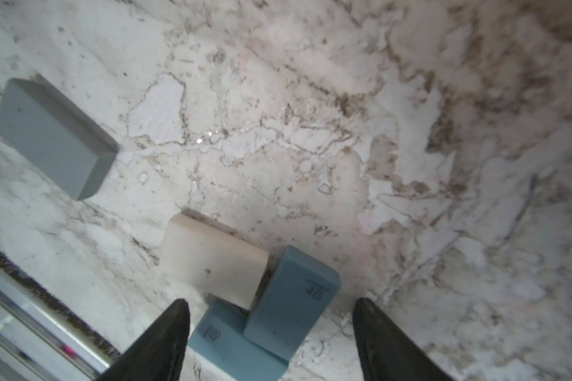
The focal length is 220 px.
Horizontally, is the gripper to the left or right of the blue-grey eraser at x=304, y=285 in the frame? left
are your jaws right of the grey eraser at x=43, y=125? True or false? true
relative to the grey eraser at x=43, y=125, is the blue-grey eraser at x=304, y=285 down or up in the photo down
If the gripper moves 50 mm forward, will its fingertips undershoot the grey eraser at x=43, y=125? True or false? false
